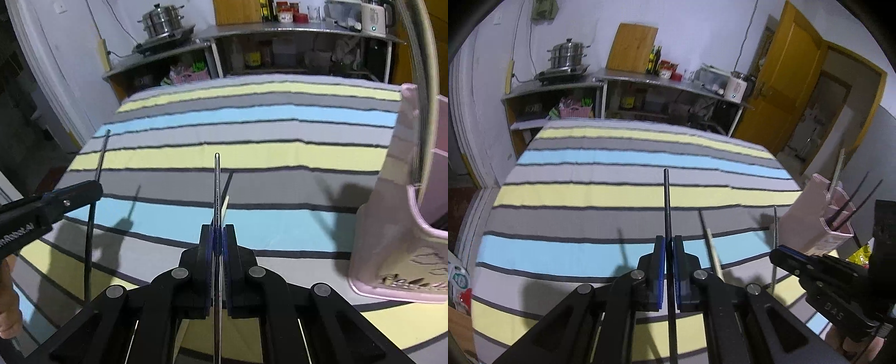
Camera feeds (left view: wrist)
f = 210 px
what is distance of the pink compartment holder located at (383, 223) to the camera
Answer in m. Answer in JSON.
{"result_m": 0.109}
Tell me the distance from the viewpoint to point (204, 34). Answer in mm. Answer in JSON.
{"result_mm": 961}
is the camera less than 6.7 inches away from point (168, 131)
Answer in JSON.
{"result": false}
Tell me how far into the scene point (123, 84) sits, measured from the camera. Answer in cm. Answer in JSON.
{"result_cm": 122.5}
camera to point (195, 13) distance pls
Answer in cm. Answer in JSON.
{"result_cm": 111.5}
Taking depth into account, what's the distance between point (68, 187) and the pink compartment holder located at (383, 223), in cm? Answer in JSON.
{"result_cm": 23.6}
